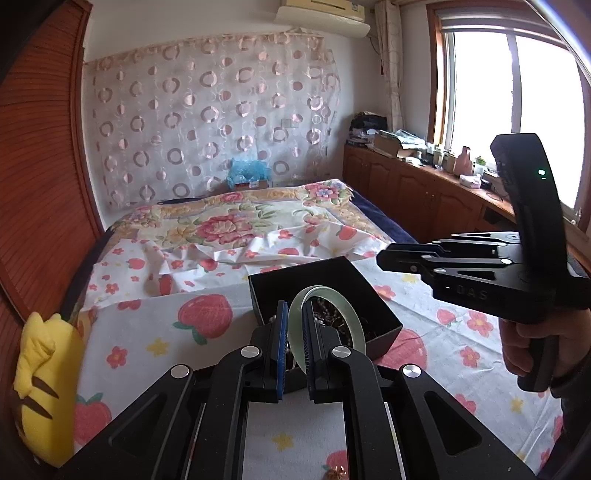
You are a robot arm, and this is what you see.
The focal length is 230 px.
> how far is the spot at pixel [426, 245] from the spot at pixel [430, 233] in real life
Roughly 146.8 centimeters.
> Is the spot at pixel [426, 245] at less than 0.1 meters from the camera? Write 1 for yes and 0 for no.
0
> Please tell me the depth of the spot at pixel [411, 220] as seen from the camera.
Maybe 152.2 centimeters.
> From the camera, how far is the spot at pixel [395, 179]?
158.2 centimeters or so.
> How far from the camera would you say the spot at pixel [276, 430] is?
I'd estimate 16.0 centimeters.
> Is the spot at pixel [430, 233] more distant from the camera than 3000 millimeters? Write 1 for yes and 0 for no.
0
